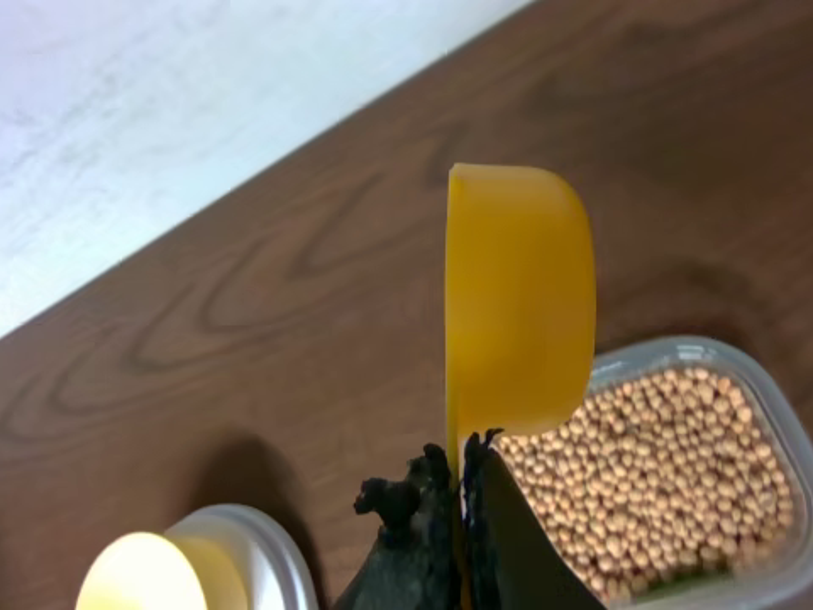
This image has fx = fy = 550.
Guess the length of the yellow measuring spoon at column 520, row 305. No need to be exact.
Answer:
5cm.
